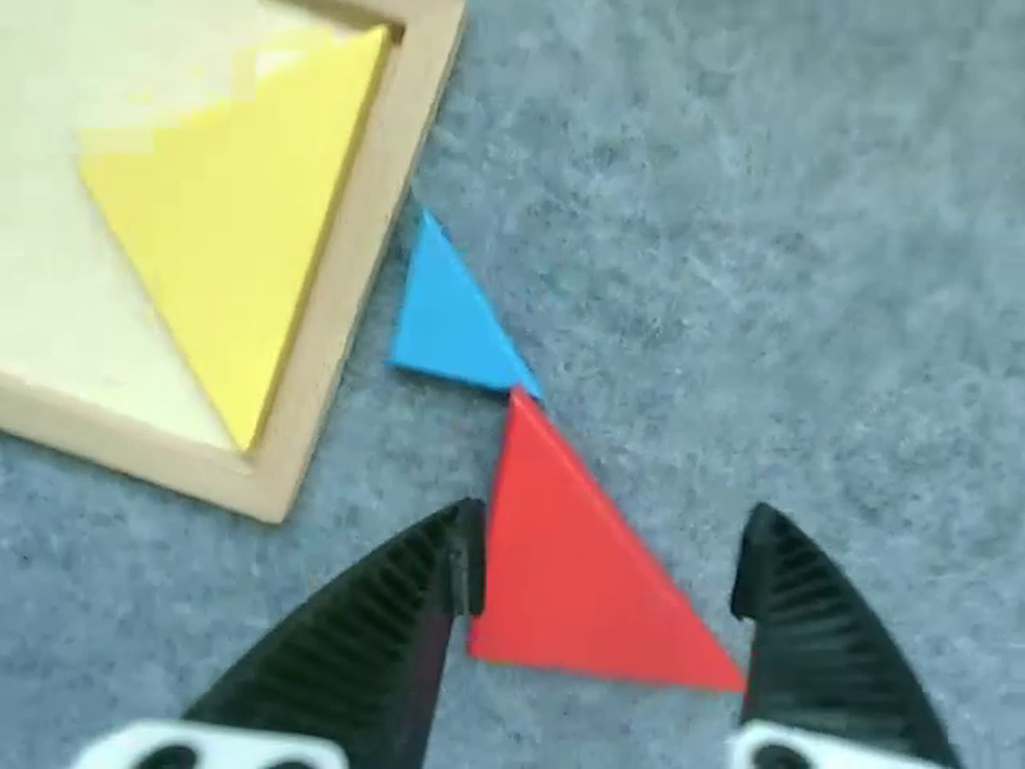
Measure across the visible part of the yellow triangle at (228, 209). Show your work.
Physical size ~ 4.9 cm
Edge pixels: (80, 159), (321, 241)
Size in pixels = sqrt((321 - 80)**2 + (241 - 159)**2) = 255 px
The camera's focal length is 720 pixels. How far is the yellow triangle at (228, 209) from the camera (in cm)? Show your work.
Distance = focal length * physical size / size in pixels = 720 * 4.9 / 255 = 13.8 cm
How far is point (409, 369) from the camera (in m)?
0.161
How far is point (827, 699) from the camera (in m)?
0.081
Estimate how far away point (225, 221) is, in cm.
14.5
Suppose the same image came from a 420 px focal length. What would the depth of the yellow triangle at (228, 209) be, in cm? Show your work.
Distance = focal length * physical size / size in pixels = 420 * 4.9 / 255 = 8.1 cm
